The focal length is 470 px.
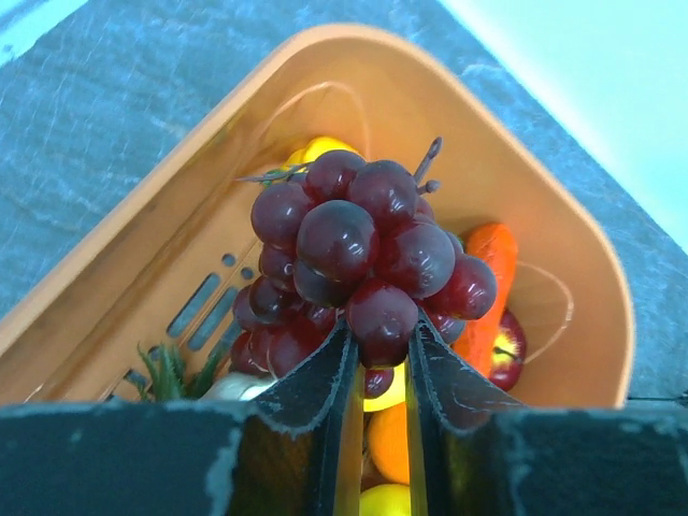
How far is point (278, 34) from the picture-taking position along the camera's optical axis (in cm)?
41.9

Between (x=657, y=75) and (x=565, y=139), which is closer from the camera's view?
(x=657, y=75)

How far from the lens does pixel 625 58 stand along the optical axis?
1.631 ft

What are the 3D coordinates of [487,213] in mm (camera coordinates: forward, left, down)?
(323, -103, -32)

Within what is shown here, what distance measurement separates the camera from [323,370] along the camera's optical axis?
9.3 cm

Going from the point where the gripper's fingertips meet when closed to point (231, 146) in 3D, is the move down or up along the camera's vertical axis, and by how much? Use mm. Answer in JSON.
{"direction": "up", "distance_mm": 75}

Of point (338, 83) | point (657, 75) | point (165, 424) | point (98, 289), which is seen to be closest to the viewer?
point (165, 424)

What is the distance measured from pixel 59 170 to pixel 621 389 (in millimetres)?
385

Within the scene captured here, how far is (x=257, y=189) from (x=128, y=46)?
14.2cm

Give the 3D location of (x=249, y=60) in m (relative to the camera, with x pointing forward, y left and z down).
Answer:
(0.400, 0.078, -0.166)

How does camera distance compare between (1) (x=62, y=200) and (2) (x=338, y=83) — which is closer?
(2) (x=338, y=83)

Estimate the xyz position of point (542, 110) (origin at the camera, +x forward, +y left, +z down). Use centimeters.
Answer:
(56.2, -25.0, -18.6)

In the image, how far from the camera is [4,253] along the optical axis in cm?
30.0

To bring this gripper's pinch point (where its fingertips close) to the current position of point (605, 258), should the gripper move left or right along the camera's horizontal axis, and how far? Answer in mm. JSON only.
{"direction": "right", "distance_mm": 160}

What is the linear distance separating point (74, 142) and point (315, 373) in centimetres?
31.1

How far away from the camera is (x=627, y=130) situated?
564mm

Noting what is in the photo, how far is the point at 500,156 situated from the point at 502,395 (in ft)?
0.763

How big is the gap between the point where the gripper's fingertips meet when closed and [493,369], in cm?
19.4

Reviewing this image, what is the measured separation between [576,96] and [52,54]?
54.6 centimetres

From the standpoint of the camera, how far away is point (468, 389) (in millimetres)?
80

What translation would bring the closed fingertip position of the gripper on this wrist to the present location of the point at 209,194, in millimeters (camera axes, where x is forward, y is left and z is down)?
(137, 93, -57)

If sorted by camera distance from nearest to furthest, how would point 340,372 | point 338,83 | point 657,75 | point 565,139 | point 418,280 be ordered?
1. point 340,372
2. point 418,280
3. point 338,83
4. point 657,75
5. point 565,139

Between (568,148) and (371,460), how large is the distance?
1.517ft

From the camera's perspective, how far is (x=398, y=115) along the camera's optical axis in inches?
11.48

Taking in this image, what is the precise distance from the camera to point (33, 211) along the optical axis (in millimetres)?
311

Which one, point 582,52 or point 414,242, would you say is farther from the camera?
point 582,52

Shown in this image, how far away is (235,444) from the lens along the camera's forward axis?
0.034 meters
